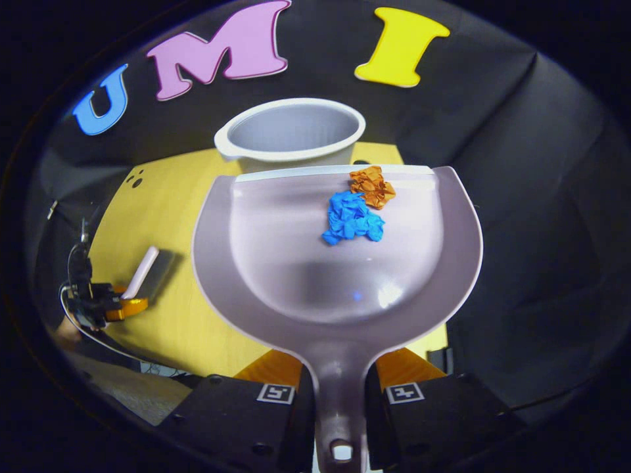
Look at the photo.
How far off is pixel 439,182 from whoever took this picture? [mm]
around 160 millimetres
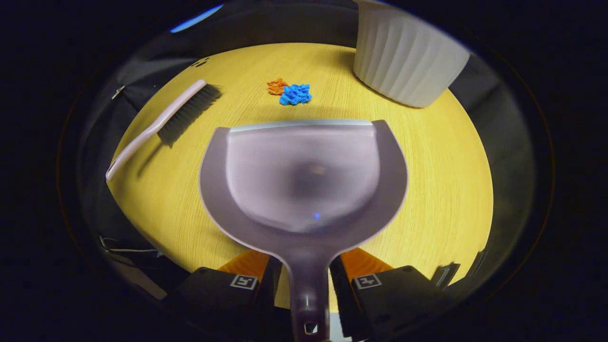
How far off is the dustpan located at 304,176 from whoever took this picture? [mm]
around 162 millimetres
